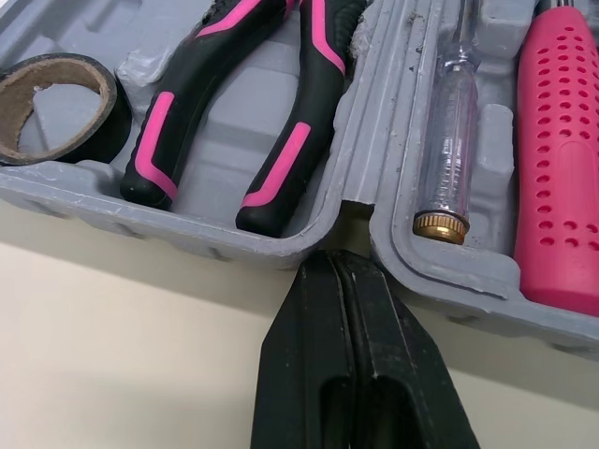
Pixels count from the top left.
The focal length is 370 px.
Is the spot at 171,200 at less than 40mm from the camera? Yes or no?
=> no
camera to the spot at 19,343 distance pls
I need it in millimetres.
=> 93
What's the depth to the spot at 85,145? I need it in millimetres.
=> 103
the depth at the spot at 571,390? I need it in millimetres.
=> 86
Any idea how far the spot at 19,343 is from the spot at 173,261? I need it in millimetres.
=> 43
